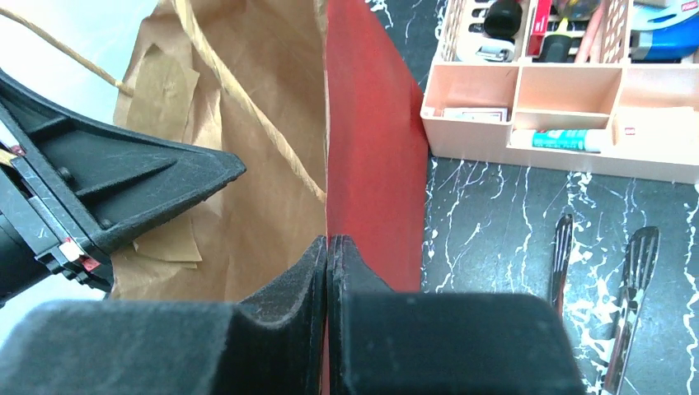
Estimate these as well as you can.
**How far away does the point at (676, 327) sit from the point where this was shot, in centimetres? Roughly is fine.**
30 centimetres

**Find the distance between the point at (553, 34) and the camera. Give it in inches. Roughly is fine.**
16 inches

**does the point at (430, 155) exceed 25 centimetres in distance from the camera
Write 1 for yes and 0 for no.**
1

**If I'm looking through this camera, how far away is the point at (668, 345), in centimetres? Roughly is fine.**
30 centimetres

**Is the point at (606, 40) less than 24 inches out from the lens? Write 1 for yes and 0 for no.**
1

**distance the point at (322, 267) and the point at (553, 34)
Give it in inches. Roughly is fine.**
17 inches

